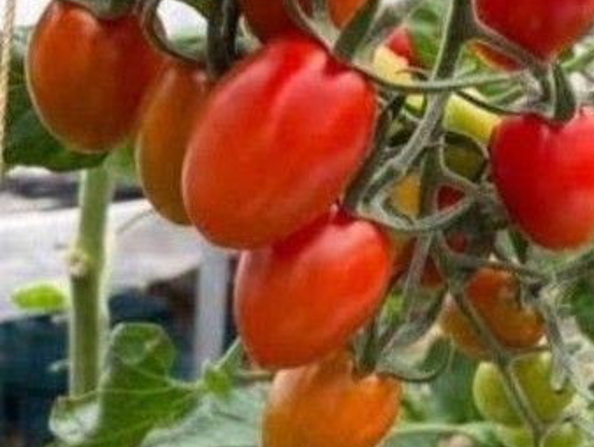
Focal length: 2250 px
Operator: In terms of depth, which comes first from the camera: the green leaf near (120, 403) or the truss of tomatoes near (294, 95)? Reply in plain English.
Robot: The truss of tomatoes is closer.
